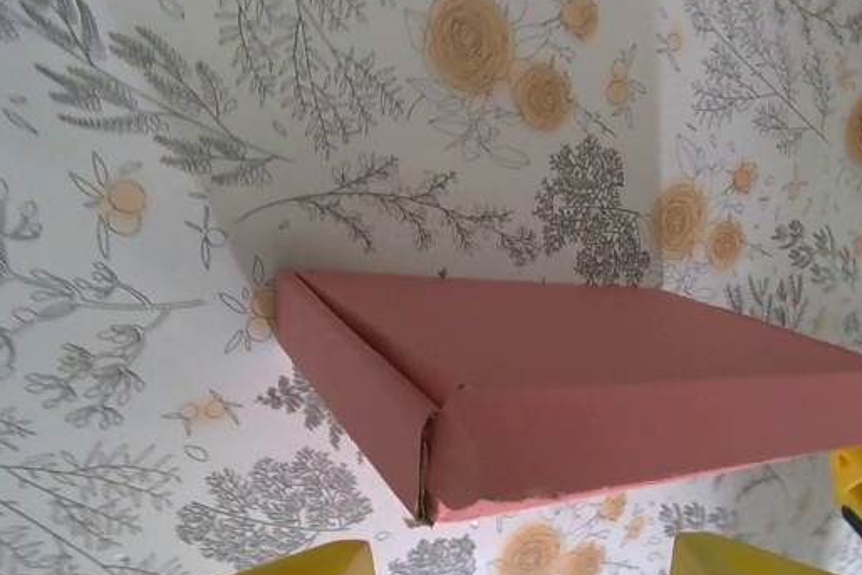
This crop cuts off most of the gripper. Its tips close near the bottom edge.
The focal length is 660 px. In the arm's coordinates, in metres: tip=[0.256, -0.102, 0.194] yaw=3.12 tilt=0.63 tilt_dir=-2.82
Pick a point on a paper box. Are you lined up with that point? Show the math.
Paper box: pixel (493, 396)
Spot straight below the gripper: (241, 327)
Gap right in the picture ≈ 0.023 m
Gap up in the picture ≈ 0.008 m, ignoring height (the point only appears below the landing spot because of the viewpoint)
Picture right, in the arm's axes = (cos(yaw), sin(yaw)) = (cos(3.12), sin(3.12)) = (-1.000, 0.022)
Picture up, in the arm's axes = (-sin(yaw), cos(yaw)) = (-0.022, -1.000)
Move = gap right · picture right + gap up · picture up = 0.023 · (-1.000, 0.022) + 0.008 · (-0.022, -1.000) = (-0.023, -0.007) m
New position = tip + move = (0.256, -0.102) + (-0.023, -0.007) = (0.233, -0.109) m
Distance to move = √((-0.023)² + (-0.007)²) = 0.024 m
Lined up (within 0.02 m)? 0.024 ≥ 0.02, so no
